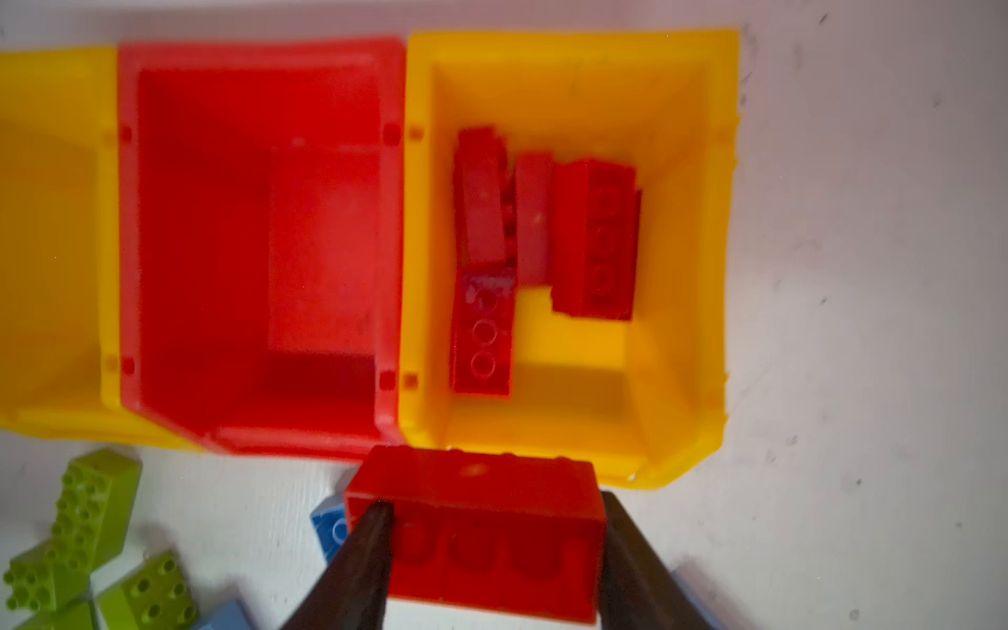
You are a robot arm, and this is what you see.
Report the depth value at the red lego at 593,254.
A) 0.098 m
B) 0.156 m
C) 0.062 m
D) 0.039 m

B

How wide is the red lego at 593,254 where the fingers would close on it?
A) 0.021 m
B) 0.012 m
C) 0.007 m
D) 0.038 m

D

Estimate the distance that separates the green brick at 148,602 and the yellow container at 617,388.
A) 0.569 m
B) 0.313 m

B

